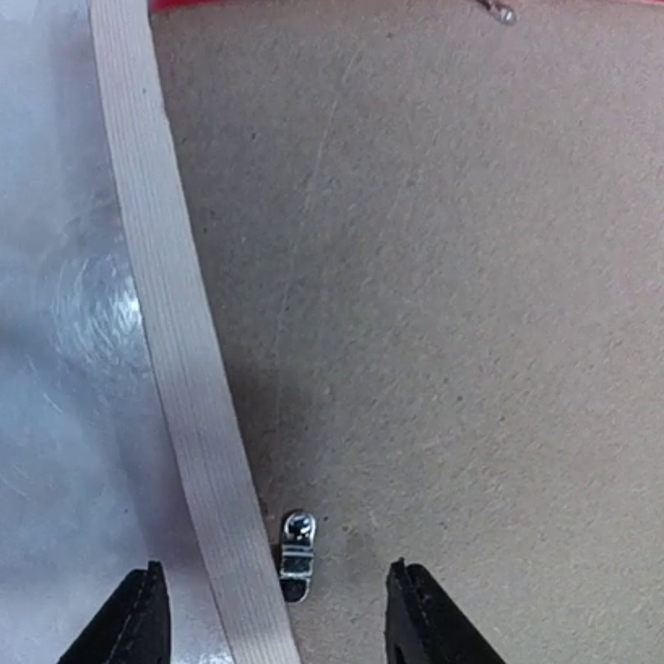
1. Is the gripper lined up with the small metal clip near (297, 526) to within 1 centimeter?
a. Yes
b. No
b. No
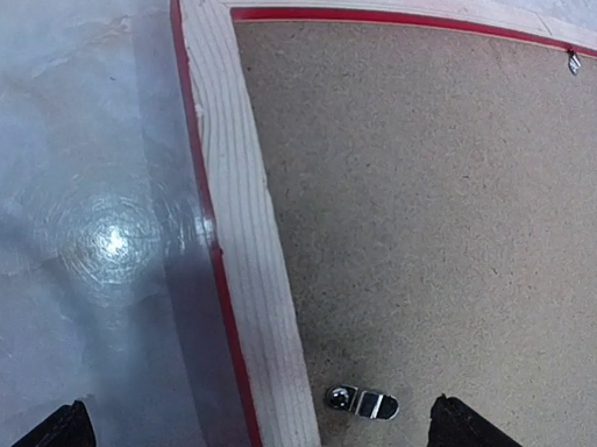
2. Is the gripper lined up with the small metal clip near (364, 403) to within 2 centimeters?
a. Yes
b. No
b. No
